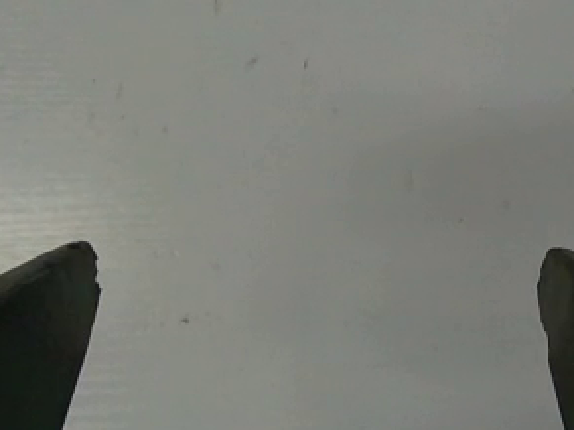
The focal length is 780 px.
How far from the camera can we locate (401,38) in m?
0.296

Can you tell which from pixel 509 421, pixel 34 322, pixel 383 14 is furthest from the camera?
pixel 383 14

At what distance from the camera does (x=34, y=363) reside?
127 mm

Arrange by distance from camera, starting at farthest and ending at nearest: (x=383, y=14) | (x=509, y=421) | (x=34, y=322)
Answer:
(x=383, y=14)
(x=509, y=421)
(x=34, y=322)

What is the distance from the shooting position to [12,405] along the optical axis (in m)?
0.119

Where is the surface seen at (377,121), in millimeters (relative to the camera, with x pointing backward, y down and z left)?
(-292, -36, -35)

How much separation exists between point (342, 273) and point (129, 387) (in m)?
0.085

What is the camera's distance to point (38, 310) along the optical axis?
0.127 m

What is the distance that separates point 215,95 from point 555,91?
13.1 centimetres

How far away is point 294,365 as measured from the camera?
0.281 meters

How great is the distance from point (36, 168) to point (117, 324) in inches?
2.56

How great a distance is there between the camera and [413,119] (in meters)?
0.292

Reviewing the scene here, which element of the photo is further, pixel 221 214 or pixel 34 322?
pixel 221 214

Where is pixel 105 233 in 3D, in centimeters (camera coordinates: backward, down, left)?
(-28.9, 0.7, 6.6)

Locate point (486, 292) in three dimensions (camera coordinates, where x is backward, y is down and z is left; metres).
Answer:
(-0.283, 0.029, -0.073)

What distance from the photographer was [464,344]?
28.1 cm

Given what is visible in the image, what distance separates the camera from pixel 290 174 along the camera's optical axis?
0.290 m

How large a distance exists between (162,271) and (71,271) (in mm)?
145

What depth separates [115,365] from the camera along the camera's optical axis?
11.12 inches

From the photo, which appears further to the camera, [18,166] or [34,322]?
[18,166]

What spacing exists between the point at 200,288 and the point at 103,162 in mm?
59

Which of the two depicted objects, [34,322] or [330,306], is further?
[330,306]

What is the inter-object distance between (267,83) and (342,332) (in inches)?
3.82
